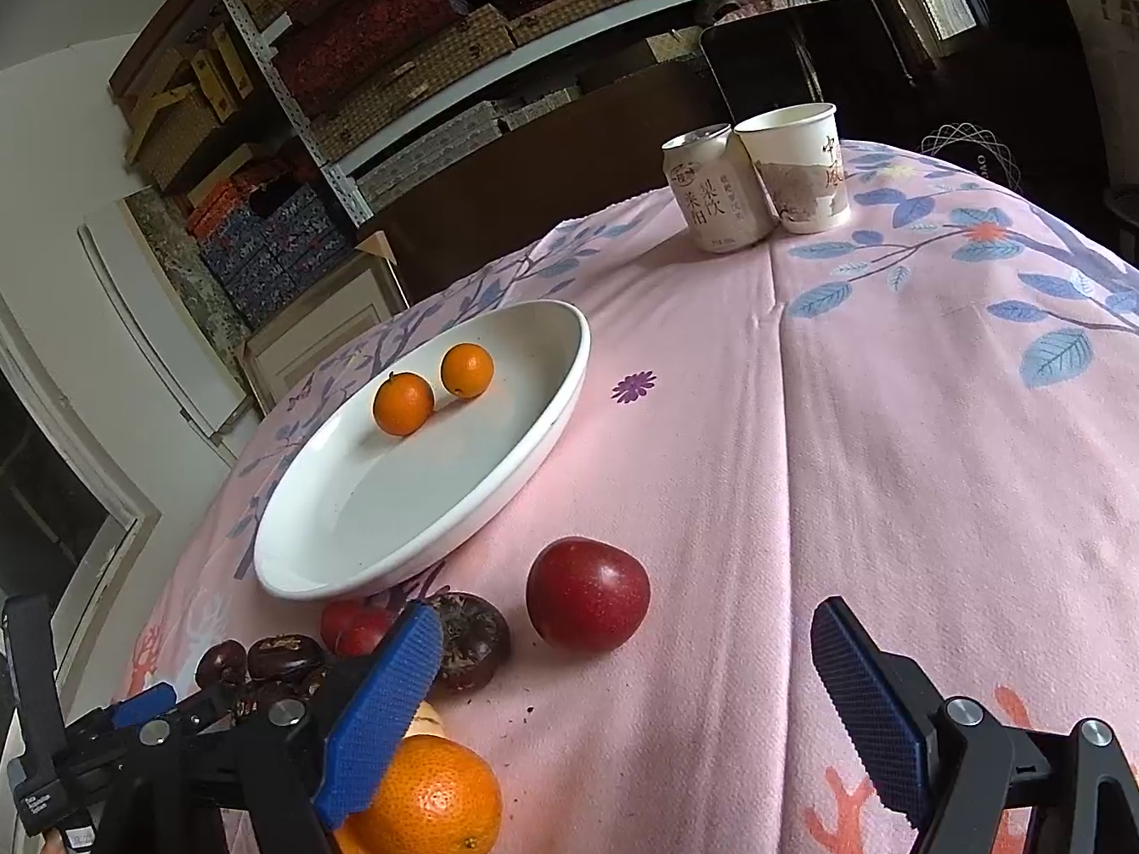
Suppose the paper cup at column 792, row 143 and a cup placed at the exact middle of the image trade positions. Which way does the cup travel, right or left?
Right.
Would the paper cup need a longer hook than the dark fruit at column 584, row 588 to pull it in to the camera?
Yes.
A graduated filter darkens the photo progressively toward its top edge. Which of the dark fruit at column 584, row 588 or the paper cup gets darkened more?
The paper cup.
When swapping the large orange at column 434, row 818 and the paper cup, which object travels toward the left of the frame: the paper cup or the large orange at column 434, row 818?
The paper cup.
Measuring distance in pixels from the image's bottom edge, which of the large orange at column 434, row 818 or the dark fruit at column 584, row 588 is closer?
The large orange.
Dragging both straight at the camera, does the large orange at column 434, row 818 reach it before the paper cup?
Yes.
